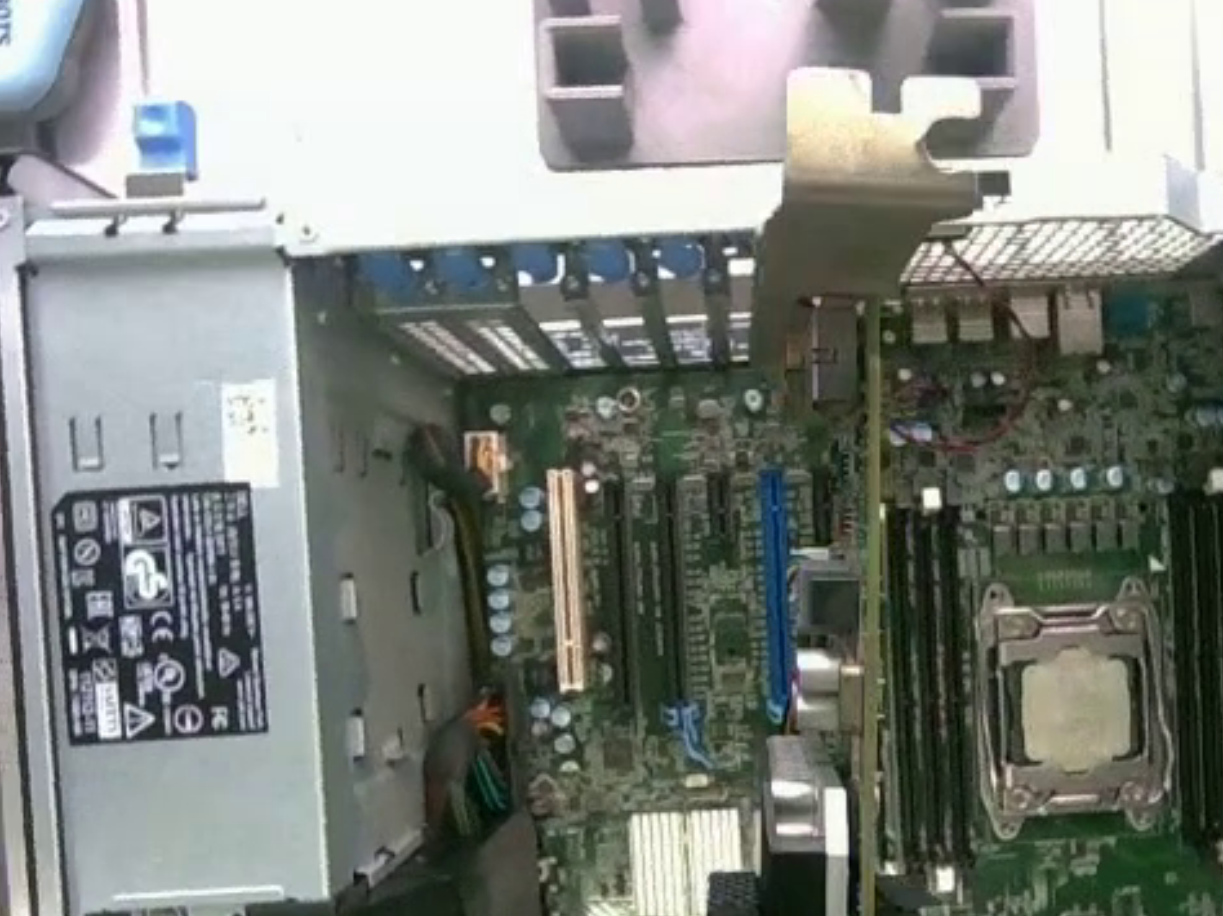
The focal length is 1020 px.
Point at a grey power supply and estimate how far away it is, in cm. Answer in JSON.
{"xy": [174, 630], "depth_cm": 25.4}
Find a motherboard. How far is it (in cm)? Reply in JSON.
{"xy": [687, 605], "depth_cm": 40.4}
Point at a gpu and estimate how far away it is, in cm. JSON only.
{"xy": [814, 860], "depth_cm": 12.9}
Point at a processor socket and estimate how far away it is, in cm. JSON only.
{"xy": [1069, 703], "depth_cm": 40.3}
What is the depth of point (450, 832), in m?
0.333
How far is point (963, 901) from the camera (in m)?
0.409
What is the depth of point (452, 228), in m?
0.251
